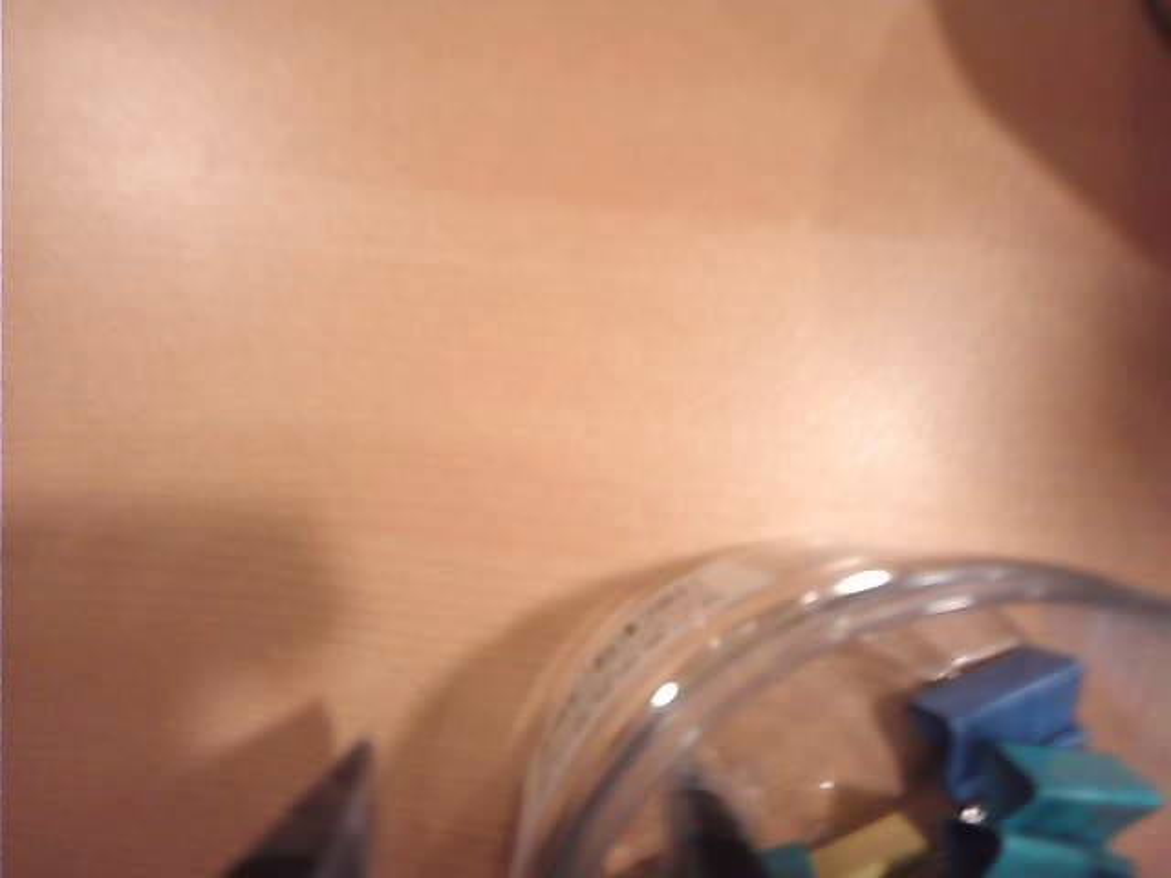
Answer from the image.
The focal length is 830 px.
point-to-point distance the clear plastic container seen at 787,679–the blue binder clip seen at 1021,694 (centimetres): 3.7
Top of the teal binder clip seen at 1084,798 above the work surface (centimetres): 2.2
